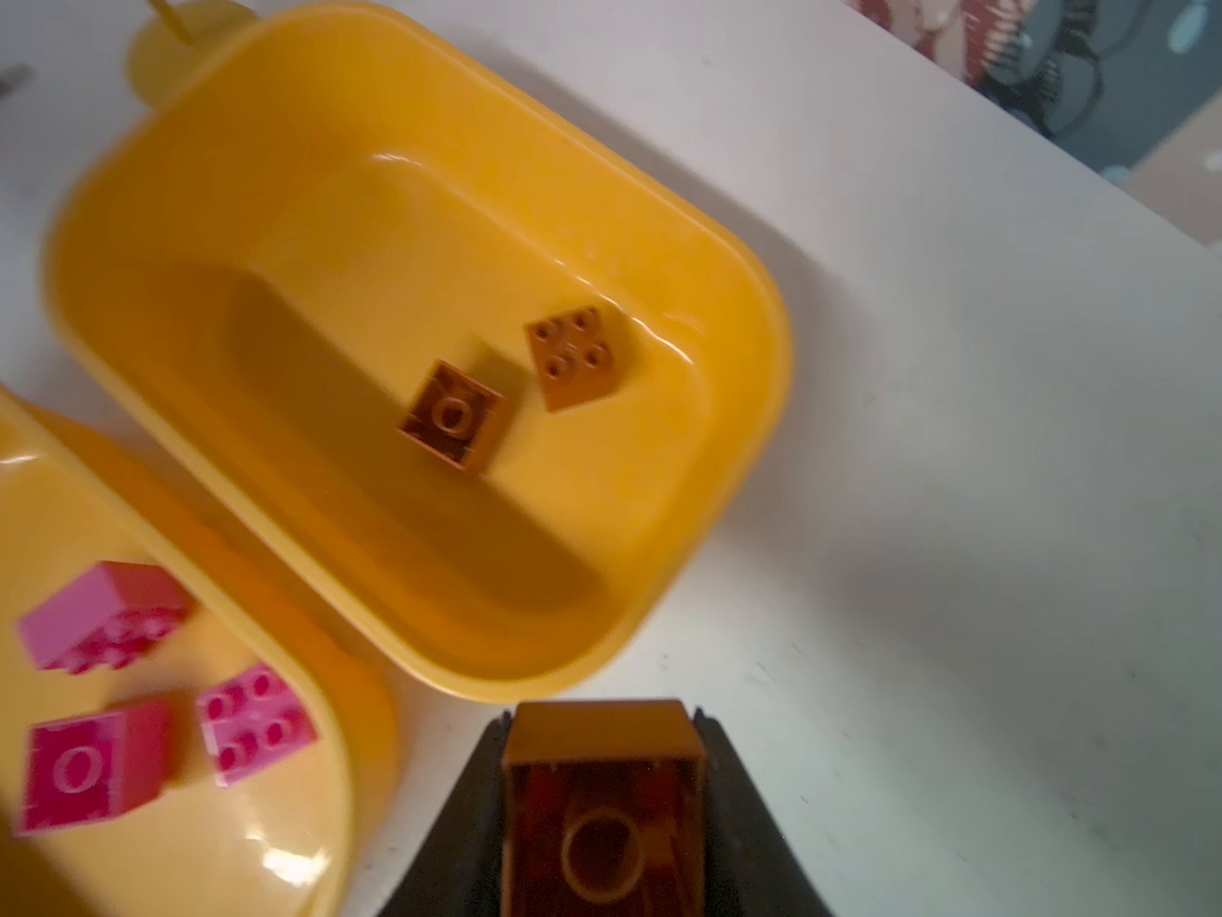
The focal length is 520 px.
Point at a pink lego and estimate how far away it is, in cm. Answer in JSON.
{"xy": [125, 603], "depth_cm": 17.9}
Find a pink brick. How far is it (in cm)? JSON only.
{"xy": [95, 759], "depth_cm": 17.5}
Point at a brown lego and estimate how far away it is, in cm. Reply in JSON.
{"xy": [603, 762], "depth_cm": 8.1}
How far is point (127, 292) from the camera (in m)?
0.198
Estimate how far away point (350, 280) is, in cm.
24.3
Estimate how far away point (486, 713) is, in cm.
20.1
